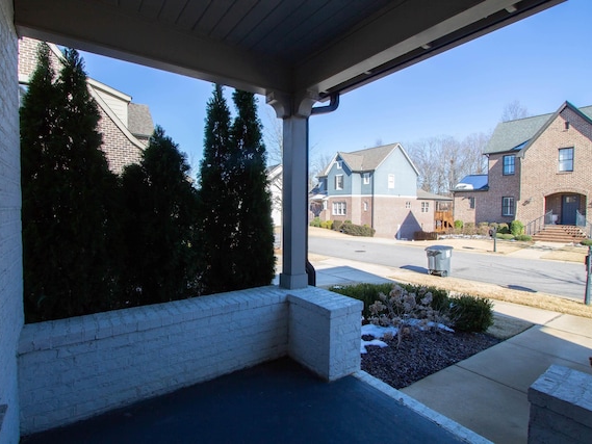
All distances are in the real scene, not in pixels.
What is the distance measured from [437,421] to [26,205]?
3337mm

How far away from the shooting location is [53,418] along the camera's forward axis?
210 cm

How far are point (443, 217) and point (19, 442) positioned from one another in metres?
29.7

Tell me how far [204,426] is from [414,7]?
3.14 metres

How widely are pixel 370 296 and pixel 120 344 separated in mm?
3600

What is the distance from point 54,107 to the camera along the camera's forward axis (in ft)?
8.39

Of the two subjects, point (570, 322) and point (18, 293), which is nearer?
point (18, 293)

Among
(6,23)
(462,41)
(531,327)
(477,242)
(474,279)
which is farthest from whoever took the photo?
(477,242)

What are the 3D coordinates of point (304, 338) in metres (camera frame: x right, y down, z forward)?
(0.08, 1.09, 2.99)

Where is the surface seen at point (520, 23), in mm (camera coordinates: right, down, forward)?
(1515, -1340, 2172)

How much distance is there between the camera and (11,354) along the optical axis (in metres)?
1.83

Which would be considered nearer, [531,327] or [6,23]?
[6,23]

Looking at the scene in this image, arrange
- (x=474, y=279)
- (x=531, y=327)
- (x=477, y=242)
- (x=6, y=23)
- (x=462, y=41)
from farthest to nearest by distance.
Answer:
(x=477, y=242)
(x=474, y=279)
(x=531, y=327)
(x=462, y=41)
(x=6, y=23)

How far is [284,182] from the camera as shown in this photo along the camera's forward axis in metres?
3.36

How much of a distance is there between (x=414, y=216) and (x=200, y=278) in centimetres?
2567

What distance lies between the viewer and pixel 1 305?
1606mm

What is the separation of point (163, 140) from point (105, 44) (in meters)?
0.93

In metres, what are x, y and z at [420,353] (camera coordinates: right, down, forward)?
(1.44, 1.52, 3.72)

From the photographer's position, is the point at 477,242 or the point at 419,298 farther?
the point at 477,242

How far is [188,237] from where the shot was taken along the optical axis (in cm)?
315

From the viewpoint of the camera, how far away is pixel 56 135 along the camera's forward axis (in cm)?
253

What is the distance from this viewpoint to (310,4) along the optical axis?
227 cm

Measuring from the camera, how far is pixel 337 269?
9.62m
